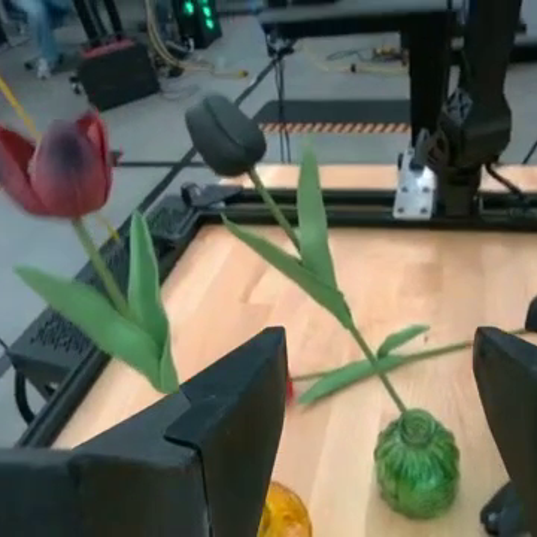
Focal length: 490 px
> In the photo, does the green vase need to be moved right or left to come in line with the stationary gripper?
left
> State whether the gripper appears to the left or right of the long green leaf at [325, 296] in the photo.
right
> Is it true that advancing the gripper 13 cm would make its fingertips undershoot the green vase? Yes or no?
yes
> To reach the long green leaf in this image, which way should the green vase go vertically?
up
